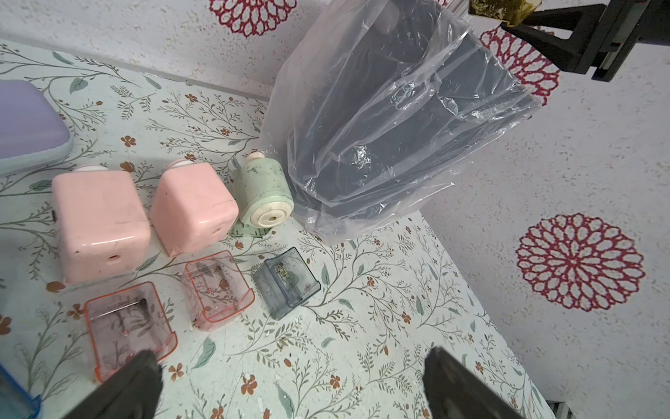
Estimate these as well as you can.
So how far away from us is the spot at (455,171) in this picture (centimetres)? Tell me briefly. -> From the viewpoint of this photo, the spot at (455,171) is 32.7 cm away.
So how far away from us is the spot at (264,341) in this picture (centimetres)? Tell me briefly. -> From the viewpoint of this photo, the spot at (264,341) is 28.7 cm away.
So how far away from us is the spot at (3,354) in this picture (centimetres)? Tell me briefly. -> From the viewpoint of this photo, the spot at (3,354) is 16.4 cm away.
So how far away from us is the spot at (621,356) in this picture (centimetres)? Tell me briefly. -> From the viewpoint of this photo, the spot at (621,356) is 56.9 cm away.
